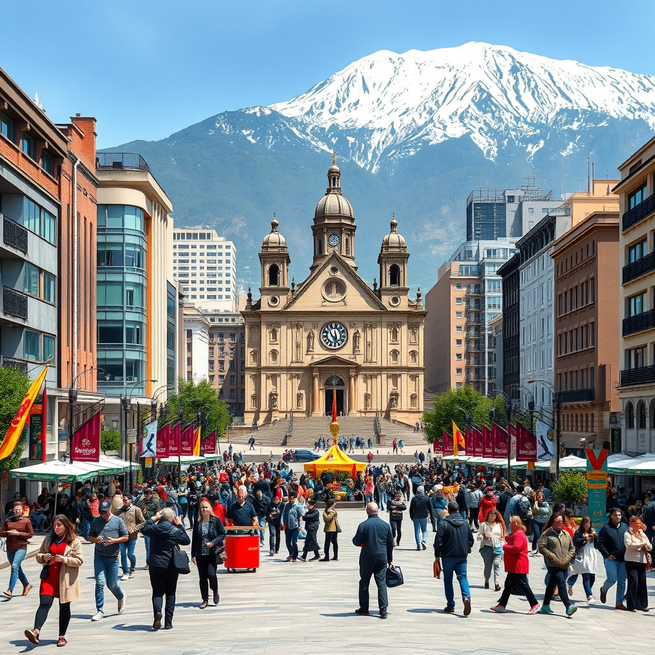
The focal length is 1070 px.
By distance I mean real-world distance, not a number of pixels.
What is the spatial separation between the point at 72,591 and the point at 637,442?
34.8 meters

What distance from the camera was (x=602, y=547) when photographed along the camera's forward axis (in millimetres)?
18391

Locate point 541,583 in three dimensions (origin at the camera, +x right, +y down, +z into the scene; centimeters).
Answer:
(429, 514, 2148)

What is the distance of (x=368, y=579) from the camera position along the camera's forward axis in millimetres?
16719

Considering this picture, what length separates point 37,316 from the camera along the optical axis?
4419cm

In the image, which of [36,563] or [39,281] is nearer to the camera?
[36,563]

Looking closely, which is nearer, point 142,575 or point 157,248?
point 142,575

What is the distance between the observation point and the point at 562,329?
69688mm

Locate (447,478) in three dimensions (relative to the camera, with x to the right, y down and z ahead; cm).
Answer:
(452, 567, 4031)

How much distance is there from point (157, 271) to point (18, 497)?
4827 cm

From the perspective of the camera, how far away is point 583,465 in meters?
38.7

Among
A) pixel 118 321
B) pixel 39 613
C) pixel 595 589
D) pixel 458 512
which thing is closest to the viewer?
pixel 39 613

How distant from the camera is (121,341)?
223 ft

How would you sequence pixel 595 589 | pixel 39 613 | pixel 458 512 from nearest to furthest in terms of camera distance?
1. pixel 39 613
2. pixel 458 512
3. pixel 595 589

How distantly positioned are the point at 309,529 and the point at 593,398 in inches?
1480

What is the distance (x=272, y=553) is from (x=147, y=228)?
4933 cm

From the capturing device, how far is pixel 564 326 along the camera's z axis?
69.1m

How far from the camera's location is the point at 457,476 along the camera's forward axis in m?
50.7

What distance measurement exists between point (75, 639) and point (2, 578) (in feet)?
27.4

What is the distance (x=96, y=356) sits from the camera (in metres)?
63.9

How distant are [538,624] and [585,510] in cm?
1562

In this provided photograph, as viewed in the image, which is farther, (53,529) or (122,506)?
(122,506)

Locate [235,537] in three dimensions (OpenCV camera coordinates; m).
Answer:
(-1.96, 4.45, 22.66)
